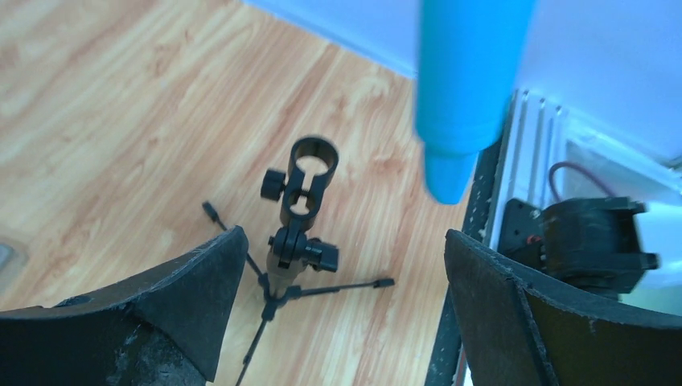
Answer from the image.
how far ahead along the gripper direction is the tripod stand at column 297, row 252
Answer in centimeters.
0.8 centimeters

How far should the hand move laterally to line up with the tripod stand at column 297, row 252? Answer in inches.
0.9 inches left

